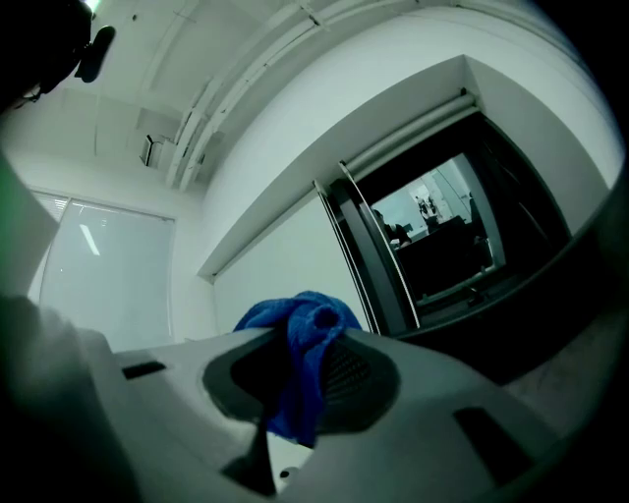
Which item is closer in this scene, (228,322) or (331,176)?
(331,176)

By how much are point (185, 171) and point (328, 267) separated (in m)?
1.74

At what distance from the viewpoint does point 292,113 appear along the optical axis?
63.3cm

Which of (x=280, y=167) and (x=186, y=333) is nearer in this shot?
(x=280, y=167)

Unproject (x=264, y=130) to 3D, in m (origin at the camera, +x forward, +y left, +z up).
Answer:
(0.797, 0.282, 0.788)

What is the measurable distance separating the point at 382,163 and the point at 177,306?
5.456ft

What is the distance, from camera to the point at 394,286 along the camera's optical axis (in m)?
0.48

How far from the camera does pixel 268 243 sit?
0.80m

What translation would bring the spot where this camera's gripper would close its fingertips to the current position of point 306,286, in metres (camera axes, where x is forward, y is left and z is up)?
(0.498, 0.001, -0.097)

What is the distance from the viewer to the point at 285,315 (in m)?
0.09

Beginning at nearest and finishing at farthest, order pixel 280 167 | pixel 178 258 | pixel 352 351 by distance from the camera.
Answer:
pixel 352 351
pixel 280 167
pixel 178 258

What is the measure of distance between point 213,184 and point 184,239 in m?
0.65

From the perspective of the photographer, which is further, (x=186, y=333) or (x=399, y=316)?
(x=186, y=333)

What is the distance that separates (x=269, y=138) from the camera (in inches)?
28.36

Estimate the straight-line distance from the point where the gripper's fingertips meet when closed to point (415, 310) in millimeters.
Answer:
455

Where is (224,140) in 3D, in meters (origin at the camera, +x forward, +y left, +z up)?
(1.430, 1.017, 1.336)

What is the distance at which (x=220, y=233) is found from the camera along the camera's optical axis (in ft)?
2.91

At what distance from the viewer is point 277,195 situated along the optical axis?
672 mm

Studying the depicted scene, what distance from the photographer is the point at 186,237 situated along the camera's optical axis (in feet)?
4.12

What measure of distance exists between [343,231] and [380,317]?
1.205ft

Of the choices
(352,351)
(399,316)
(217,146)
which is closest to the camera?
(352,351)

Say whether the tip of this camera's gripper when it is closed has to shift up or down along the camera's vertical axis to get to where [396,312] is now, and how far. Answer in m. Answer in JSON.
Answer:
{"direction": "down", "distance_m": 0.168}

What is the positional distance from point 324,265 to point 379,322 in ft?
0.97

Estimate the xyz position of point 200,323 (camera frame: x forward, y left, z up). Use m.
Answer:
(1.026, 0.908, -0.626)

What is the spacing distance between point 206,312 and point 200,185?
1.57 meters

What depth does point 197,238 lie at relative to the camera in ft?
4.41

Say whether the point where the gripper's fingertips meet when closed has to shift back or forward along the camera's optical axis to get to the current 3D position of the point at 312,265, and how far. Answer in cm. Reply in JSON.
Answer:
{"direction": "forward", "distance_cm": 49.5}
